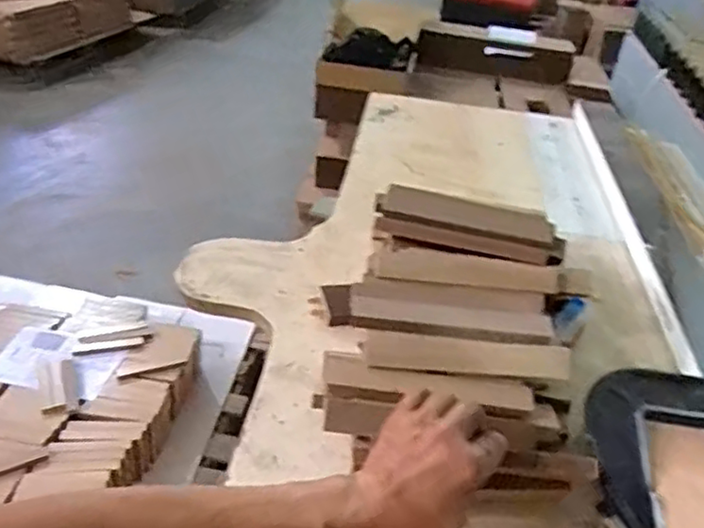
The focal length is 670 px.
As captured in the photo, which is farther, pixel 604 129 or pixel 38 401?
pixel 38 401

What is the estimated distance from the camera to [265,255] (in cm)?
84.3

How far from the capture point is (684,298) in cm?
81.5

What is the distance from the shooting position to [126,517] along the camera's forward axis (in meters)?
0.396

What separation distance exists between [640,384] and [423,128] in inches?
29.32

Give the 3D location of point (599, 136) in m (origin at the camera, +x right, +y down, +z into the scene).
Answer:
(0.444, -0.229, 1.203)

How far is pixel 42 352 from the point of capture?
1.779 metres

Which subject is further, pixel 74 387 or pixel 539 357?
pixel 74 387

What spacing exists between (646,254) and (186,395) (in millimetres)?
1400

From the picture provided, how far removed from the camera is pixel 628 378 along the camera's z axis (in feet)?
2.014

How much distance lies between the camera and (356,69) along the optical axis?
2.858 metres

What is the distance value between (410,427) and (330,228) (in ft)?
1.560

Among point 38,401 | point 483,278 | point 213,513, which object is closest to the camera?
point 213,513

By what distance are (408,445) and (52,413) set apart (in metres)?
1.401

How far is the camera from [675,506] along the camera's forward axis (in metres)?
0.542

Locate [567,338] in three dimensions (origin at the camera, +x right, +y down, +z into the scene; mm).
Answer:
(243, 84, 757)

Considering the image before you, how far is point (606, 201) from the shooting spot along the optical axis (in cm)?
103.0

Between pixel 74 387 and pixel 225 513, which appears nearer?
pixel 225 513

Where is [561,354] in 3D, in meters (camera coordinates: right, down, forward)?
(0.187, 0.080, 0.598)

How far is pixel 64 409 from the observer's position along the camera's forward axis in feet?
5.385

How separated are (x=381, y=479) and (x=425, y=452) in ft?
0.116

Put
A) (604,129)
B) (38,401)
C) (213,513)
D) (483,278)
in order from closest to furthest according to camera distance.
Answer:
1. (213,513)
2. (483,278)
3. (604,129)
4. (38,401)

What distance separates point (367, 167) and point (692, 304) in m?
0.516
